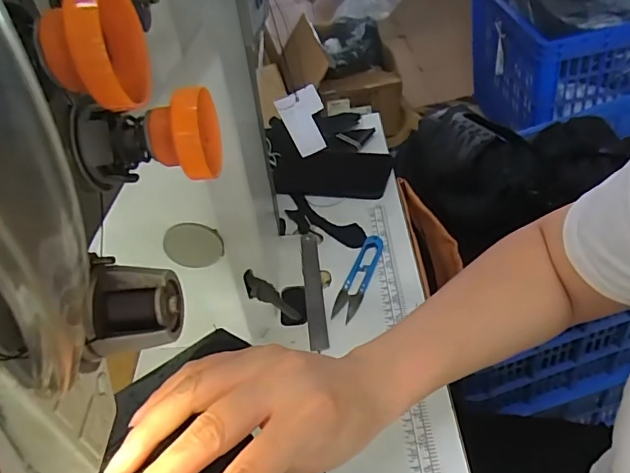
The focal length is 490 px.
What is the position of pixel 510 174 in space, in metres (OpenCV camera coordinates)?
(0.258, -0.081, 0.632)

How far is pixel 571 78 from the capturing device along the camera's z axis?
1409 mm

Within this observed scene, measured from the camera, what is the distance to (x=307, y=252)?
1.891ft

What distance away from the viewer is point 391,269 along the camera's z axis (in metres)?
0.526

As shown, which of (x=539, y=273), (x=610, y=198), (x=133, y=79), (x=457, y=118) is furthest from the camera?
(x=457, y=118)

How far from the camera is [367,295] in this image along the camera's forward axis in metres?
0.501

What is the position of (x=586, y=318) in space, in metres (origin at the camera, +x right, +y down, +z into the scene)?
(0.226, 0.068, 0.391)

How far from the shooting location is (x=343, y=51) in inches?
66.64

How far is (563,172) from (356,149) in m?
0.315

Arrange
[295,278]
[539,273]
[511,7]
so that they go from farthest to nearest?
[511,7], [295,278], [539,273]

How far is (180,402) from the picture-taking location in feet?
0.746

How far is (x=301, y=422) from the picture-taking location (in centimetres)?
21.6

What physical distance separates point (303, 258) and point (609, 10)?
125.1cm

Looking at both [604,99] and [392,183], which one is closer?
[392,183]

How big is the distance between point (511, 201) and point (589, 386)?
1.557 feet

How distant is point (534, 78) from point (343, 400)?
59.22 inches

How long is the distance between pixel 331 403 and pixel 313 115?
28.5 centimetres

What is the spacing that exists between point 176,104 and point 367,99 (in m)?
1.663

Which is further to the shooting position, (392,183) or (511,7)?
(511,7)

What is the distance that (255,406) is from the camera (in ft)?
0.727

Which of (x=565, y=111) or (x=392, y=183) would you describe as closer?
(x=392, y=183)

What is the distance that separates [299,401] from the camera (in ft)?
0.716

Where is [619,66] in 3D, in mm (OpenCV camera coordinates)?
(873, -483, 1370)
